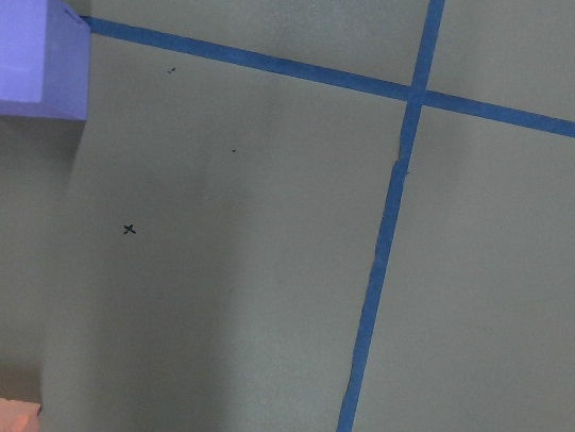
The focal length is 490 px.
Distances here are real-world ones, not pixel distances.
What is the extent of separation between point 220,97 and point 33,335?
0.645 ft

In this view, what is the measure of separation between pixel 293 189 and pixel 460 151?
11.3 centimetres

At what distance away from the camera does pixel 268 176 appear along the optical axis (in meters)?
0.32

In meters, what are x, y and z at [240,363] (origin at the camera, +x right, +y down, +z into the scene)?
(-0.031, 0.097, 0.325)

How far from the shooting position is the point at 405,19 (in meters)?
0.32

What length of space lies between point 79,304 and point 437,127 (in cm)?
26.1

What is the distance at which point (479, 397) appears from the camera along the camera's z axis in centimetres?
32.9

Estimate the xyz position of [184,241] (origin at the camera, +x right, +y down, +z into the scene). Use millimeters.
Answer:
(-67, 16, 322)

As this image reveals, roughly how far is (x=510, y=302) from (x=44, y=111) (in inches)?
12.45

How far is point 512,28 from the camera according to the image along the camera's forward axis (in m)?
0.32

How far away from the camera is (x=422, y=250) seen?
32.4 centimetres

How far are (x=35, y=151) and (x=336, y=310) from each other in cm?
22.0

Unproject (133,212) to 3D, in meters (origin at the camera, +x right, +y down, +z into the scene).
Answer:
(-0.100, -0.002, 0.321)

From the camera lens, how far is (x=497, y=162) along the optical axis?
12.70 inches

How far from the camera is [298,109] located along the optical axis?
319 millimetres

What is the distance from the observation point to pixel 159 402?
32.6cm

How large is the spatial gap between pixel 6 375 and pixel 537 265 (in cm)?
35.7

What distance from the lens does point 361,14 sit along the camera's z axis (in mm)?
317
